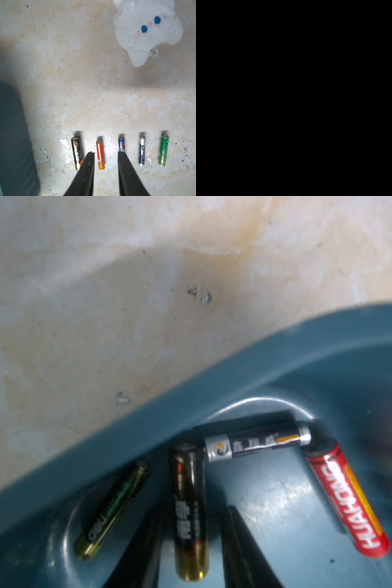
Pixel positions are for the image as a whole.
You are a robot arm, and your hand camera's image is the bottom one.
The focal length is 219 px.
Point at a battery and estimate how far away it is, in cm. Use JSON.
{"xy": [191, 488], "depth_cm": 8.7}
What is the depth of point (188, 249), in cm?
9.3
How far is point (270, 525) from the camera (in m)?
0.098
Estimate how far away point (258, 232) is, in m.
0.093
